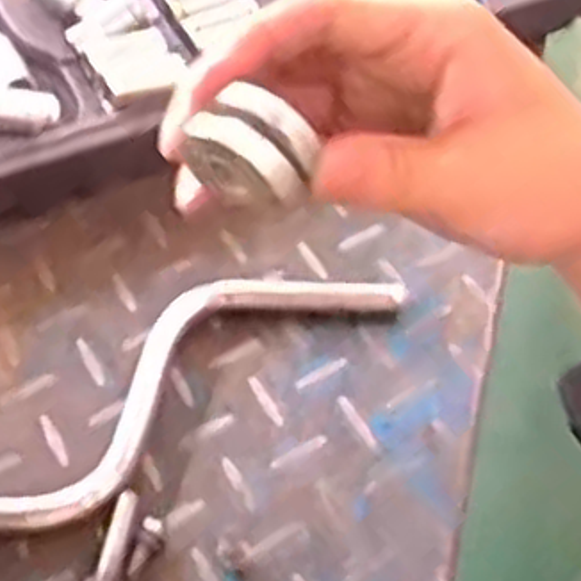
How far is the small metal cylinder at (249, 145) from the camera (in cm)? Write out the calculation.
Endpoints: (178, 144), (320, 144)
Actual size ≈ 3.7 cm
Apparent size = 320 - 178 = 142 px
Focal length ≈ 1180 px
Distance from the camera = focal length · actual size / apparent size = 1180 · 3.7 / 142 = 30.7 cm
